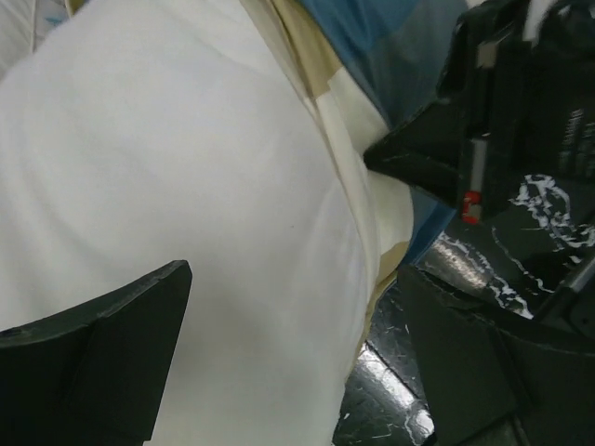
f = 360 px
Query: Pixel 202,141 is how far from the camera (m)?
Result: Its depth is about 0.192 meters.
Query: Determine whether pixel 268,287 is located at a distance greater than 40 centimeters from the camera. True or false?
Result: False
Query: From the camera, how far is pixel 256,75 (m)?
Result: Looks like 0.210 meters.
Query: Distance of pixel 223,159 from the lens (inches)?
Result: Roughly 7.6 inches from the viewpoint.
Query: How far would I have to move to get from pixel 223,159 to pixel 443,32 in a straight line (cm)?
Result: ~18.6 centimeters
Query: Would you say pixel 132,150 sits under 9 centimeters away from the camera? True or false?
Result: False
